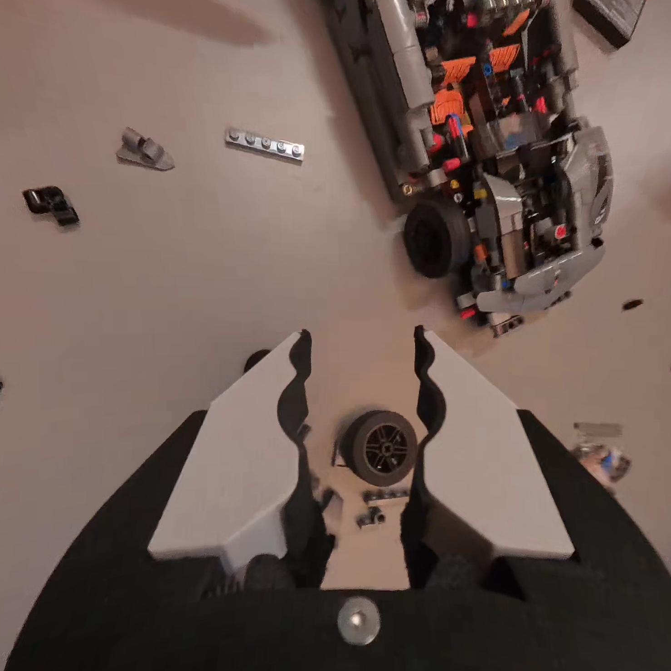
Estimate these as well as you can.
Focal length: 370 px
Give me the range from the camera to the flat grey studded plate at (264, 143).
[A] 12.5 cm [B] 20.7 cm [C] 34.3 cm [D] 56.9 cm
B
Which is nearer to the camera, would you say: the point at (337, 320) or the point at (236, 516)?
[A] the point at (337, 320) [B] the point at (236, 516)
B
What distance is the point at (598, 352) from the camera at?
[A] 13.9 cm [B] 26.6 cm [C] 7.3 cm [D] 50.9 cm
B
Check whether the point at (638, 223) lies at a greater depth than the loose wheel at (379, 445).
[A] No [B] Yes
B
From the viewpoint of this shot, is the point at (314, 559) under 11 cm away?
[A] No [B] Yes
A
